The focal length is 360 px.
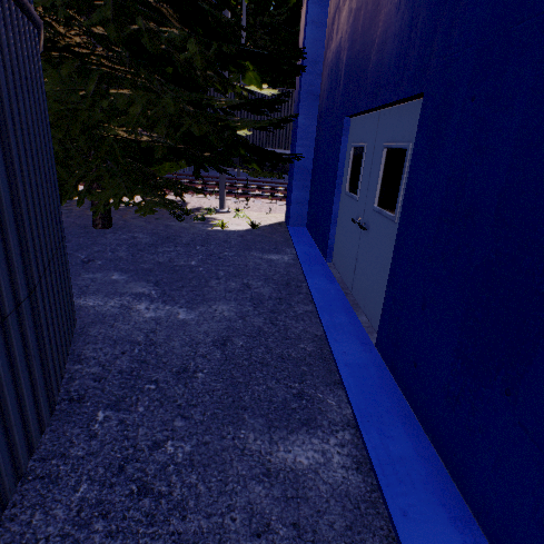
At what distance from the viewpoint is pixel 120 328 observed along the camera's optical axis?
3.96m

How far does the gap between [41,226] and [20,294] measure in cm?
74

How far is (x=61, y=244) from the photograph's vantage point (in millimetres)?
3517

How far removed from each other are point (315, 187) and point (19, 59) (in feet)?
21.1

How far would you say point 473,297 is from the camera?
7.05ft

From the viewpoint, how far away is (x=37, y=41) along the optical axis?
3.12 metres

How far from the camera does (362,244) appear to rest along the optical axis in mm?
4846

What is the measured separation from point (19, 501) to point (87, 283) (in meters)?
3.40

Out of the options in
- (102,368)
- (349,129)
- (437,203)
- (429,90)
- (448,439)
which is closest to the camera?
(448,439)

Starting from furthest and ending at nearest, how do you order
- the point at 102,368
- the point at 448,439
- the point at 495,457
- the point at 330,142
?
1. the point at 330,142
2. the point at 102,368
3. the point at 448,439
4. the point at 495,457

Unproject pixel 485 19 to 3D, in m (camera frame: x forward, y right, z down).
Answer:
(2.21, 1.36, -1.59)

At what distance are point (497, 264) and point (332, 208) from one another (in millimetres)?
4580

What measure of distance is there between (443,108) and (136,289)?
164 inches

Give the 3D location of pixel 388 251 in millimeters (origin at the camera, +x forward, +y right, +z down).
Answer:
(3866, 1304, -217)

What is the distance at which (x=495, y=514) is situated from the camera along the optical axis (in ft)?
6.01

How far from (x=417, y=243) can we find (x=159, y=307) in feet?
10.3

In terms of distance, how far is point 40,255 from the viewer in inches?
106

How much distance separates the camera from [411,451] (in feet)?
8.09

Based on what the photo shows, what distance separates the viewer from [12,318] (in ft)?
7.05

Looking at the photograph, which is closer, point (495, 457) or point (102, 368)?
point (495, 457)

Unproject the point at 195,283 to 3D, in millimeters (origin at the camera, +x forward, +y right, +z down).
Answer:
(5350, -1114, 173)

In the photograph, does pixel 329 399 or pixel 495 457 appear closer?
pixel 495 457

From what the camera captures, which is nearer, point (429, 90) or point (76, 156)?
point (429, 90)
